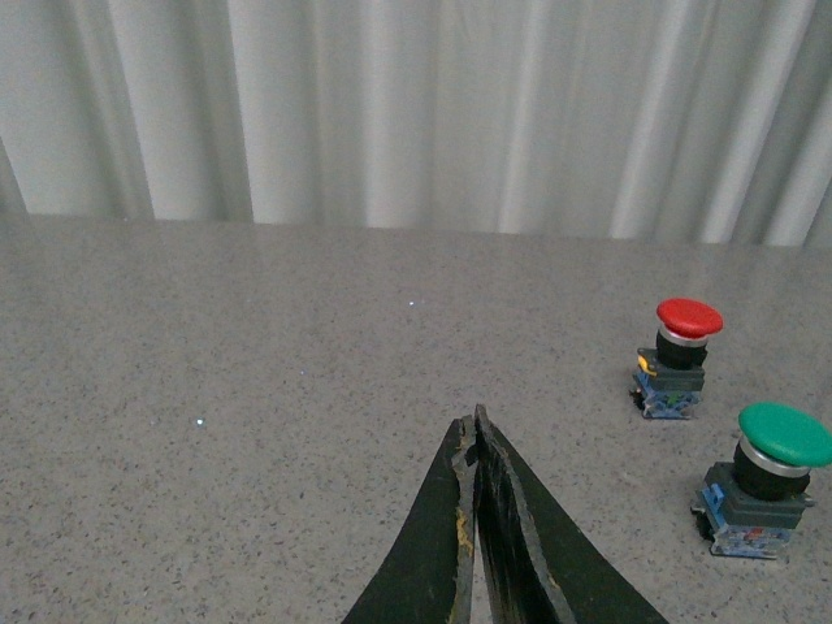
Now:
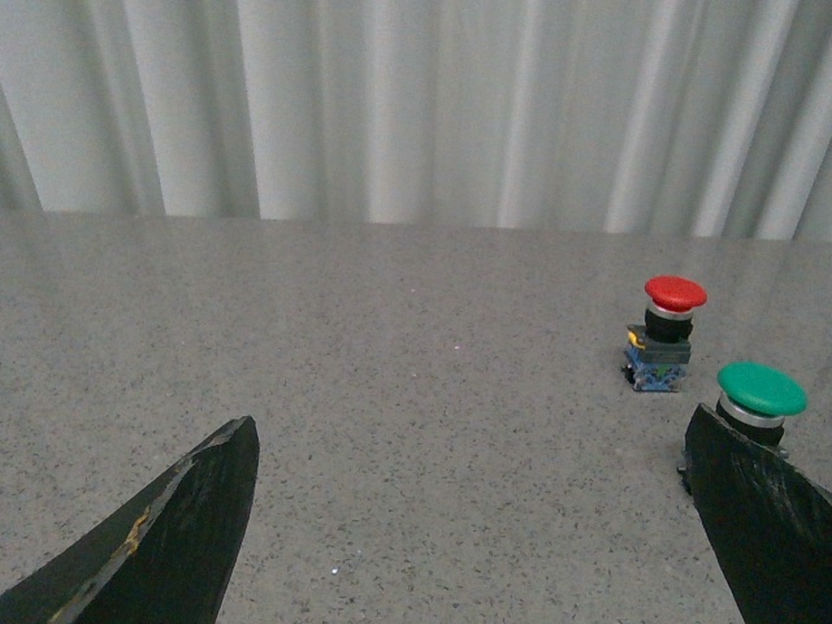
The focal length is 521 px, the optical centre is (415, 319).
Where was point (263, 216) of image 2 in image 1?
[256, 220]
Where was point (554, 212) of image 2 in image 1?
[557, 217]
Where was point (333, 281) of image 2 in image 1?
[328, 292]
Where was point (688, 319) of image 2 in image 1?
[702, 345]
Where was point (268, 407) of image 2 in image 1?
[258, 437]
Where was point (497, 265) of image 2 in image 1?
[498, 275]
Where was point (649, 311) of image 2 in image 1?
[660, 335]
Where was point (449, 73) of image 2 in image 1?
[449, 72]
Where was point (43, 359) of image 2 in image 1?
[21, 382]
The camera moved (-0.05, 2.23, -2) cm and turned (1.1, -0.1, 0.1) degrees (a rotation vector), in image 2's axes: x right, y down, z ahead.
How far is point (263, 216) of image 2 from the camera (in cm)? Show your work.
Same point in image 1: (256, 220)
Lens distortion: small
With the camera's turn undone = (256, 220) rotated by (-1.1, 0.1, -0.1) degrees = (257, 231)
Disparity in y = 231 - 216 = 15 px
Pixels from centre = 231 - 319 = -88 px
Depth = (focal length * move down - pixels from centre * move ahead) / disparity = (521 * 2.23 - (-88) * (-2)) / 15 = (1161.83 - 176) / 15 = 985.83 / 15 = 65.7 cm
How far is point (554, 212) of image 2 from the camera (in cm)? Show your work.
Same point in image 1: (557, 217)
Lens distortion: small
With the camera's turn undone = (557, 217) rotated by (-1.1, 0.1, -0.1) degrees = (557, 227)
Disparity in y = 227 - 212 = 15 px
Pixels from centre = 227 - 319 = -92 px
Depth = (focal length * move down - pixels from centre * move ahead) / disparity = (521 * 2.23 - (-92) * (-2)) / 15 = (1161.83 - 184) / 15 = 977.83 / 15 = 65.2 cm
